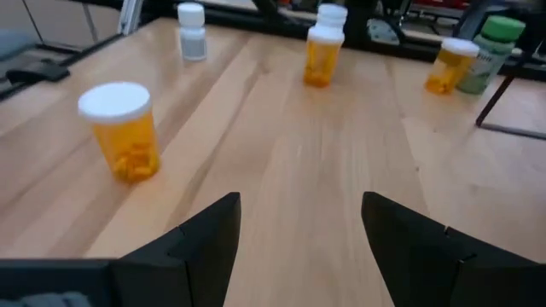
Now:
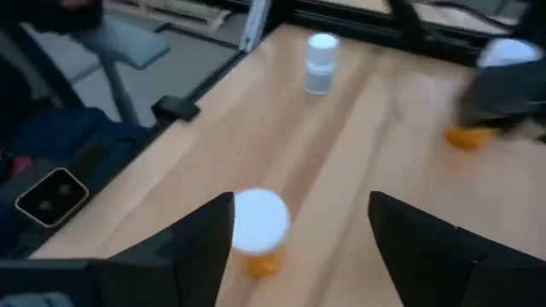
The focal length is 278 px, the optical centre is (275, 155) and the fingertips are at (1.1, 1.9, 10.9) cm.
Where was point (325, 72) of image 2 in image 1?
[197, 37]
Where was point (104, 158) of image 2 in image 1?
out of view
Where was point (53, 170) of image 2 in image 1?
out of view
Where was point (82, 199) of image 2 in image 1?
out of view
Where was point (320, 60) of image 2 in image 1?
[190, 23]
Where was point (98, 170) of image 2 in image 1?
out of view
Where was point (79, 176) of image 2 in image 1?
out of view
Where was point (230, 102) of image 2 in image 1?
[105, 67]
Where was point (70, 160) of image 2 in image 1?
out of view
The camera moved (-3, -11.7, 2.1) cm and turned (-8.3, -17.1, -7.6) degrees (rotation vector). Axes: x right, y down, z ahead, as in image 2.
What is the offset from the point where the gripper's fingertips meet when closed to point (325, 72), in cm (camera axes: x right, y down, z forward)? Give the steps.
In image 1: (197, 37)
Lens distortion: small
With the camera's turn undone = (197, 37) rotated by (8.3, 17.1, 7.6) degrees = (299, -14)
Disparity in y = -14 - 72 = -86 px
Pixels from centre = -14 - 155 = -169 px
Depth = (focal length * move down - pixels from centre * move ahead) / disparity = (278 * (-11.7) - (-169) * 2.1) / (-86) = (-3252.6 - (-354.9)) / (-86) = -2897.7 / (-86) = 33.7 cm
Right of the camera = (x - centre x) * depth / focal length = (325 - 275) * 33.7 / 278 = 6.1 cm
Down from the camera = (y - centre y) * depth / focal length = (72 - 155) * 33.7 / 278 = -10.1 cm
From the fingertips = (right, down, depth) - fingertips = (6.1, -10.1, 33.7) - (1.1, 1.9, 10.9) = (5.0, -12.0, 22.8) cm
Between the fingers? no
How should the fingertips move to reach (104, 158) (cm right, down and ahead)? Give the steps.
In image 1: out of view, so can't triangulate
Depth: about 27.9 cm
Right of the camera = (x - centre x) * depth / focal length = (104 - 275) * 27.9 / 278 = -17.2 cm
Down from the camera = (y - centre y) * depth / focal length = (158 - 155) * 27.9 / 278 = 0.3 cm
From the fingertips = (right, down, depth) - fingertips = (-17.2, 0.3, 27.9) - (1.1, 1.9, 10.9) = (-18.3, -1.6, 17.0) cm
Between the fingers? no
